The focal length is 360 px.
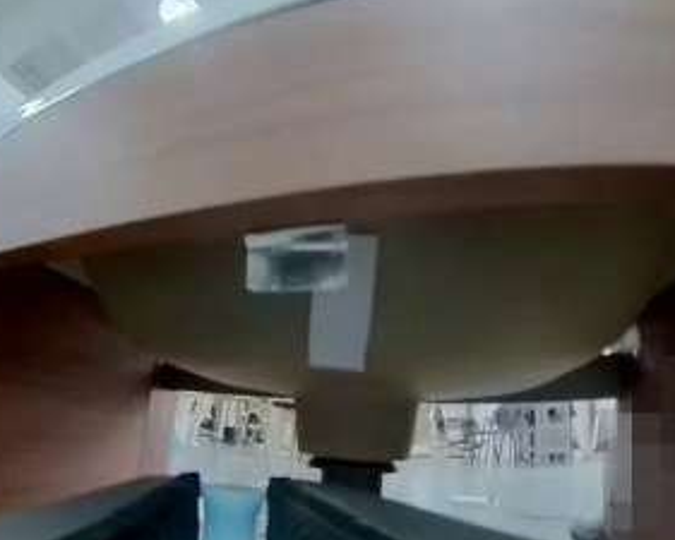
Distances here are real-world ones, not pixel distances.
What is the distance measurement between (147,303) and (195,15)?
13.4 cm

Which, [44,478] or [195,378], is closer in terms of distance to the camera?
[44,478]

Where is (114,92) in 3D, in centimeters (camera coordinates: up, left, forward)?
(6.4, 7.4, 10.3)

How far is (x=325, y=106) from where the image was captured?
76mm

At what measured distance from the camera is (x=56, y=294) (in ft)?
0.864

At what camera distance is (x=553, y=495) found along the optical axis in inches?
69.75

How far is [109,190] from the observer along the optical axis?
8.1 cm

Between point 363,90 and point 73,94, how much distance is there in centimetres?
11.9

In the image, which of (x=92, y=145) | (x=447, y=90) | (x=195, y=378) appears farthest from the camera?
(x=195, y=378)

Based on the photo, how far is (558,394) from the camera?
1.170 ft

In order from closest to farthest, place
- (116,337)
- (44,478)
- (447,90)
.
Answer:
(447,90) → (44,478) → (116,337)

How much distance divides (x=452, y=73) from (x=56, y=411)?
367 mm

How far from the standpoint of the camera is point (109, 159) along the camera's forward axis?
0.087m

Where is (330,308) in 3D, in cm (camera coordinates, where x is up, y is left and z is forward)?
(-1.6, 0.3, 15.0)

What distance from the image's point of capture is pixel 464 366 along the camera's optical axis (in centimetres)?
16.0

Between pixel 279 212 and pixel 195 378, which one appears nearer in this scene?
pixel 279 212

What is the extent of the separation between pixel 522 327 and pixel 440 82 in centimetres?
11.0

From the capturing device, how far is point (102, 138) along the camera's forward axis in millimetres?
93

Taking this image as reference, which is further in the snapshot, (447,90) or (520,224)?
(520,224)

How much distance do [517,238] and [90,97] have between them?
166 millimetres

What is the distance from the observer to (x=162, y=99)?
0.304 feet

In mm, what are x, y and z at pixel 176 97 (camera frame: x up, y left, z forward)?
(51, 43, 91)

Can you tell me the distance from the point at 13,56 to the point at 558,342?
3092mm
